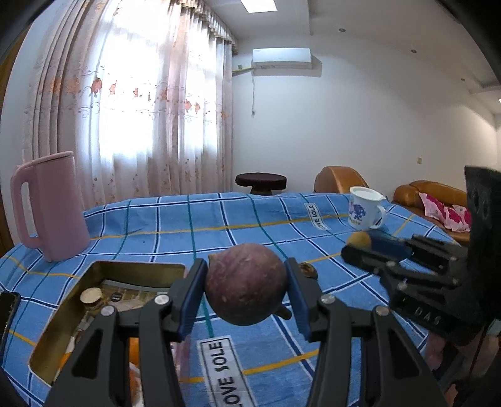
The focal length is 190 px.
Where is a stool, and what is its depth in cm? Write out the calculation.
Position in the image: (260, 182)
Edge pixels: (235, 182), (286, 185)
Size in pixels = sqrt((286 - 235)**2 + (185 - 182)**2) = 51 px
Physical size ~ 59.4 cm
Distance from the camera = focal length * physical size / size in pixels = 190 * 59.4 / 51 = 221.3 cm
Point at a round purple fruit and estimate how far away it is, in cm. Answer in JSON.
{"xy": [246, 283], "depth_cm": 8.8}
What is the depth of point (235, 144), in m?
2.599
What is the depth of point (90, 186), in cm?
79.1
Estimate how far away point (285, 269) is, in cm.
10.7
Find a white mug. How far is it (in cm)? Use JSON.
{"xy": [365, 211], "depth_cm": 41.8}
